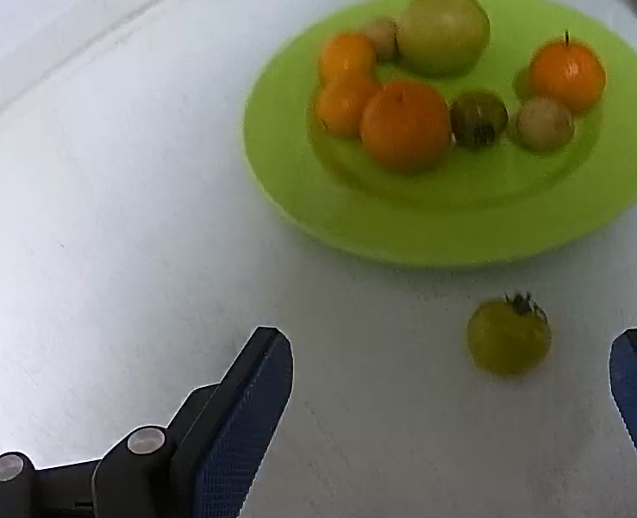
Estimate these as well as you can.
### Report the point-to-point distance between the surface at 474,206 and the surface at 15,99. Use cm.
38.6

### In three-dimensional space, how far apart are the surface at 477,159 and the surface at 521,327? Use cm.
10.0

### What depth would a depth sensor at the camera report for the surface at 474,206? Use cm.
21.9

### Guess how far the surface at 30,99 is from the lens. Use cm.
38.0

